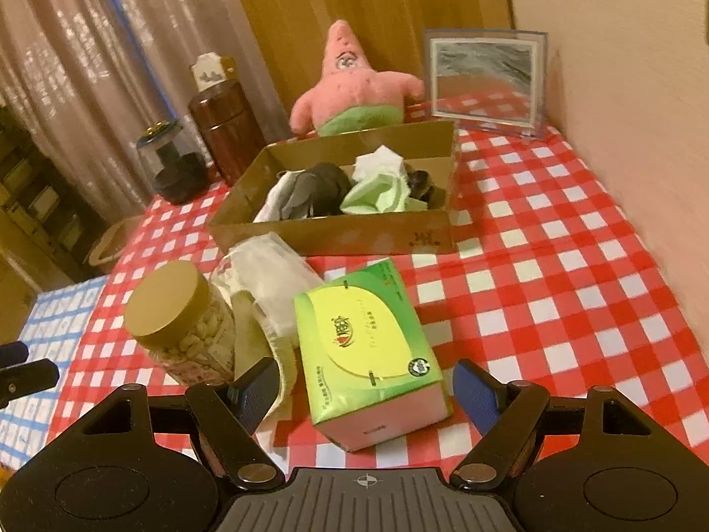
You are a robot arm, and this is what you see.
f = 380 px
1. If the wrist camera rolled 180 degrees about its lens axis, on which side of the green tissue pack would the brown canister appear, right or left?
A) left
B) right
B
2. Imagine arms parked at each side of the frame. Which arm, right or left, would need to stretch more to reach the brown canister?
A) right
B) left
A
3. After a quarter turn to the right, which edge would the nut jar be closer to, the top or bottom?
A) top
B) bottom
A
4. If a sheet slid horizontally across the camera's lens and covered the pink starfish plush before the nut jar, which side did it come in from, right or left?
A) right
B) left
A
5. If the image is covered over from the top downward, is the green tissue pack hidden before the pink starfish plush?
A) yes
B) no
B
